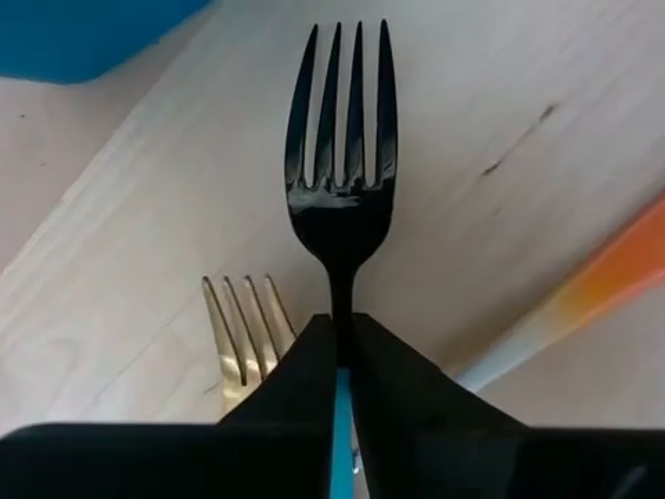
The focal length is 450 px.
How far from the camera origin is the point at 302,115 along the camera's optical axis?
0.348 feet

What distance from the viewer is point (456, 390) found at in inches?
2.72

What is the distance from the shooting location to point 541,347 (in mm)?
107

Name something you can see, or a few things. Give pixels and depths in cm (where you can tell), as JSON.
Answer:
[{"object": "blue handle", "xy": [341, 417]}, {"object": "gold fork", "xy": [252, 340], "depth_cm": 11.5}]

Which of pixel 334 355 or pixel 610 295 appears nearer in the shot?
pixel 334 355

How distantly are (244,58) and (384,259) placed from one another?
0.196ft

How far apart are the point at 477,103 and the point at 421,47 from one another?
1.8 centimetres

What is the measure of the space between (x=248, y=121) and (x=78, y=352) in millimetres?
82

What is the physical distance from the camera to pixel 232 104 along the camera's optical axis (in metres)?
0.110

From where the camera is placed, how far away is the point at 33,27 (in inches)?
3.16

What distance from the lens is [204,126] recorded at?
11.2 cm

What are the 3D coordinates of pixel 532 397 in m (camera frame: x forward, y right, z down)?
(0.109, 0.047, 0.035)

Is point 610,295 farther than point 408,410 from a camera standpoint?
Yes

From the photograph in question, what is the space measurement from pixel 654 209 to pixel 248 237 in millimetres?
90

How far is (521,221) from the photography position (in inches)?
4.14

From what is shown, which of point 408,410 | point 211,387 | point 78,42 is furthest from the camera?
point 211,387

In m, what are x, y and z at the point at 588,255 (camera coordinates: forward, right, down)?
(0.104, 0.057, 0.001)

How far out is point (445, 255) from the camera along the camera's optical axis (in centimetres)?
10.8
